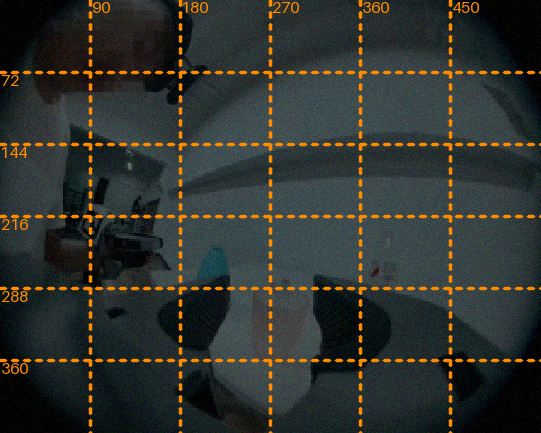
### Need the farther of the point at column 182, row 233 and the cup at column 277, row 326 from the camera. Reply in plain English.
That's the point at column 182, row 233.

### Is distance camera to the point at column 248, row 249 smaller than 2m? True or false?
True.

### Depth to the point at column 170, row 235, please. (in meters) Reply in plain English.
Looks like 2.12m.

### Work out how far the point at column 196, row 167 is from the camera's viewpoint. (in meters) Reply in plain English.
It's 1.56m away.

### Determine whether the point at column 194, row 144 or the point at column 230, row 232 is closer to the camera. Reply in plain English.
The point at column 230, row 232 is in front.

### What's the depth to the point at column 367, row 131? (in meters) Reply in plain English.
It's about 0.48m away.

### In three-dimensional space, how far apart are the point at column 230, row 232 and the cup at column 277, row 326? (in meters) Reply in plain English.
Just about 1.04m.

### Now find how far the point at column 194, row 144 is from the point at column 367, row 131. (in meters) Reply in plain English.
Somewhere around 2.59m.

